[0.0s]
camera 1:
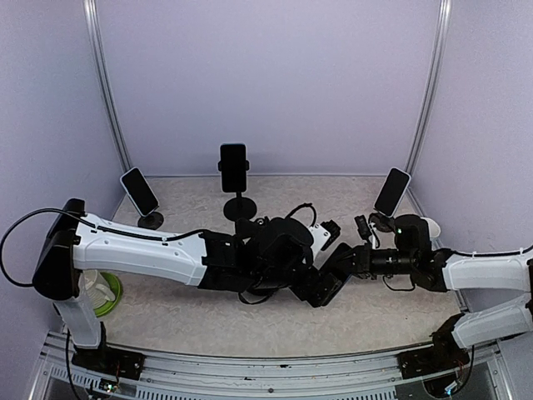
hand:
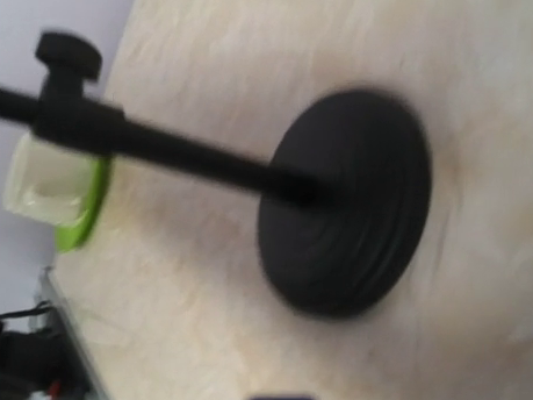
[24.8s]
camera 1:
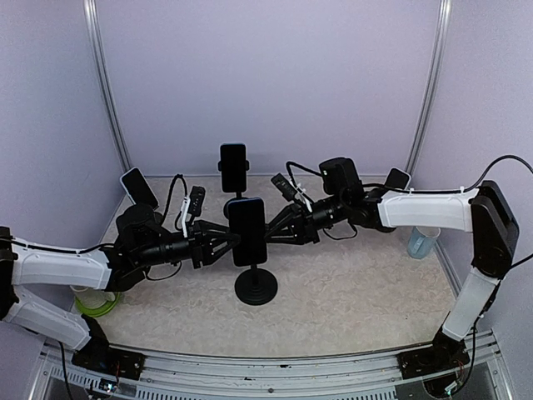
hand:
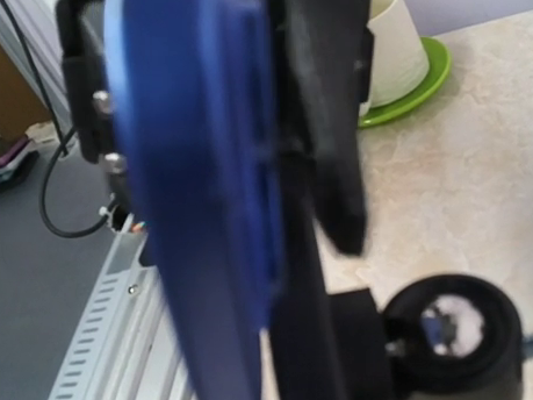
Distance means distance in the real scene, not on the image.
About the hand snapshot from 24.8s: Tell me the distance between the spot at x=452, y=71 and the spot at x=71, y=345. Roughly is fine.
43cm
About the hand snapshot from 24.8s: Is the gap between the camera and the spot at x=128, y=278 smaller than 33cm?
nope
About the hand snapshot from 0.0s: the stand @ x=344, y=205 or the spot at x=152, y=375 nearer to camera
the stand @ x=344, y=205
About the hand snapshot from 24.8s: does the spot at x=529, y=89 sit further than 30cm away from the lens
yep
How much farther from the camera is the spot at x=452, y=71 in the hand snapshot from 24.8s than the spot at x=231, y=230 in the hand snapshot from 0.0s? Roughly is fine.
17cm
